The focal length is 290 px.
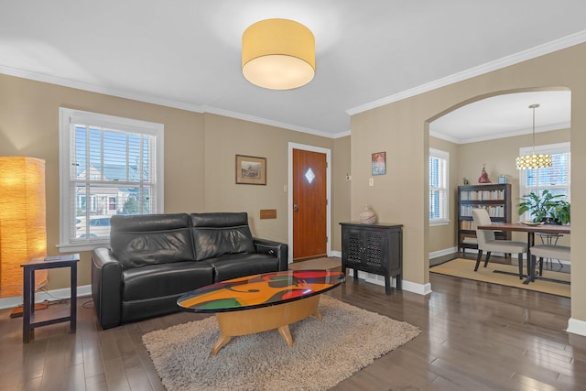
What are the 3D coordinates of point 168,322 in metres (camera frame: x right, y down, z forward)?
(-1.16, 1.18, 2.72)

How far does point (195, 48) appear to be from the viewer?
8.70 ft

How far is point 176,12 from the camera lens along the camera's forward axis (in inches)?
84.4

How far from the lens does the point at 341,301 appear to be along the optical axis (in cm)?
322

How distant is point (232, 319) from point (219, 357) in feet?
0.94

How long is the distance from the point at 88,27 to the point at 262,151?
2852 millimetres

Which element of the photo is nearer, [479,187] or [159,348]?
[159,348]

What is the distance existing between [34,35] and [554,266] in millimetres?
7318

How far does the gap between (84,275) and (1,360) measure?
146 cm

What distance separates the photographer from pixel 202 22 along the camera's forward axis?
7.40 ft

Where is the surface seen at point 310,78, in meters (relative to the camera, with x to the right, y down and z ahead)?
(0.14, -0.91, 2.28)

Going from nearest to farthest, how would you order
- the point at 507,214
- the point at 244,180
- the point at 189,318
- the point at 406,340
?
the point at 406,340
the point at 189,318
the point at 244,180
the point at 507,214

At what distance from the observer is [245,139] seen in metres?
4.70

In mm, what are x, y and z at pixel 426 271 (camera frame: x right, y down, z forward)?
(1620, 924, 3574)

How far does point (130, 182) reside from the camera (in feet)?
12.2

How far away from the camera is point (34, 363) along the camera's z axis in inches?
80.0

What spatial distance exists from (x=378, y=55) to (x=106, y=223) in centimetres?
360

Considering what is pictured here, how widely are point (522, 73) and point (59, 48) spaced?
4.28m

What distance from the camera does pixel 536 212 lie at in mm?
5086

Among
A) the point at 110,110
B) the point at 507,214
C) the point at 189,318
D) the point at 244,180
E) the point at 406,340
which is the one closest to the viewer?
the point at 406,340

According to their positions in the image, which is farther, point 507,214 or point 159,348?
point 507,214

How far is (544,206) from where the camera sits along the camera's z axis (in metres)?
5.09
